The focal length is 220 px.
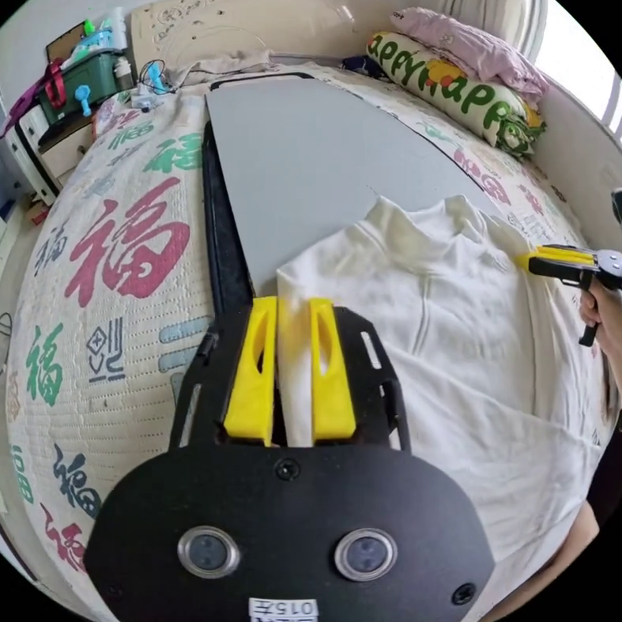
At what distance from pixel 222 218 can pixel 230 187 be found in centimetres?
6.8

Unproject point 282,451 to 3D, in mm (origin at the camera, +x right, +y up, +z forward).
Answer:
(-7, -38, 53)

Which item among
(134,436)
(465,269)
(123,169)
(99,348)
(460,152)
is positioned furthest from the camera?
(460,152)

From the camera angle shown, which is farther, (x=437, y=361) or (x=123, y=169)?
(x=123, y=169)

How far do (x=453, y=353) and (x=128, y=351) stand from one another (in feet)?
1.243

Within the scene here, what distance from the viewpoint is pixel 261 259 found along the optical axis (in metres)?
0.259

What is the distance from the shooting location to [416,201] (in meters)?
0.331

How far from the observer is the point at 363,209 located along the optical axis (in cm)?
30.9

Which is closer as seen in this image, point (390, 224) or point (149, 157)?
point (390, 224)

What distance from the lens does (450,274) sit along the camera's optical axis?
0.842 ft

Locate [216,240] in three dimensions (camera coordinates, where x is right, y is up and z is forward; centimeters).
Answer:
(-12.5, 9.3, 27.1)

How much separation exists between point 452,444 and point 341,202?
0.343 m

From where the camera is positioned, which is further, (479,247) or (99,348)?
(479,247)

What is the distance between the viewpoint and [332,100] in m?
0.545

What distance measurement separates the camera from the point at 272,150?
36.4cm

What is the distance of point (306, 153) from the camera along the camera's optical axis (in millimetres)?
365

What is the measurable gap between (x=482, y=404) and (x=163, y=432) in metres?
0.349

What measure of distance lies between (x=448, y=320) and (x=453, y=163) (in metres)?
0.482

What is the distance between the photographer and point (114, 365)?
20.1 cm

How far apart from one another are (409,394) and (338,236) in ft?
0.606

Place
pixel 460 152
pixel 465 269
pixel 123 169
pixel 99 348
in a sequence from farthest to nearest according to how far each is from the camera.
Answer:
pixel 460 152, pixel 123 169, pixel 465 269, pixel 99 348

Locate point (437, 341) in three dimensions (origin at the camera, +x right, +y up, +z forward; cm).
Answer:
(14.0, -3.5, 22.5)

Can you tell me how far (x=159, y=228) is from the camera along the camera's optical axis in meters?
0.287
